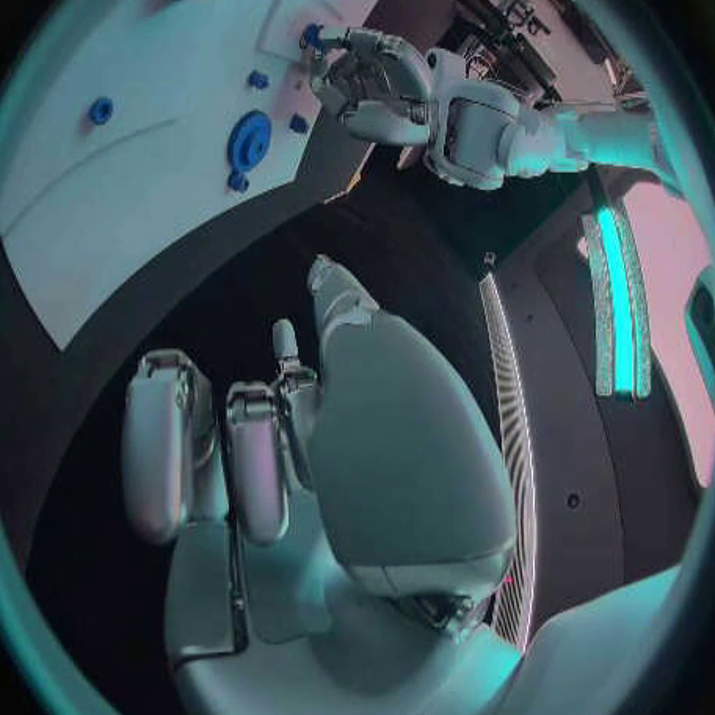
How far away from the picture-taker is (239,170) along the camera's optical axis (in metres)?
0.182

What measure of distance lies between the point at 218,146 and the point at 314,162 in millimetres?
267

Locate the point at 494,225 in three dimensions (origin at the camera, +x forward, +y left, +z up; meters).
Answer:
(2.082, -1.676, 1.280)

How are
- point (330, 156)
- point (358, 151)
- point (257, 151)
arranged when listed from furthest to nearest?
point (358, 151), point (330, 156), point (257, 151)

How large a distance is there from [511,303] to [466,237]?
36.10 inches

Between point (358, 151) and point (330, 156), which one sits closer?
point (330, 156)

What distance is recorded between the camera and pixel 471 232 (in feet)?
7.431

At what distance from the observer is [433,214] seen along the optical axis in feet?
7.639

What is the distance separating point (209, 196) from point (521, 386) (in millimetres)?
1926

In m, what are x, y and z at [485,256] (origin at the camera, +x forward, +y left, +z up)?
(2.341, -1.654, 1.040)

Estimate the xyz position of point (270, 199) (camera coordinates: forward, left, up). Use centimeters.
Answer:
(31.9, 15.3, 22.8)

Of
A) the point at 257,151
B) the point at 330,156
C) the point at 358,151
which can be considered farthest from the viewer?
the point at 358,151

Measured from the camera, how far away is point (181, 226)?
167 mm

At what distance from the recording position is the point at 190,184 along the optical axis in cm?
14.3

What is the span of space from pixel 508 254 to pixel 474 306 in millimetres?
927

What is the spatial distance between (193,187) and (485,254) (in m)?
2.980

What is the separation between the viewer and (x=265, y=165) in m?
0.237

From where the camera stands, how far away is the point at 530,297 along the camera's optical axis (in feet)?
5.338

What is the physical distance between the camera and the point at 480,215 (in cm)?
210.4

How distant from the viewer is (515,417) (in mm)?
1312

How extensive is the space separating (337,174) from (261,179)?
14.18 inches

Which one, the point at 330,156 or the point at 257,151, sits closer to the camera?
the point at 257,151
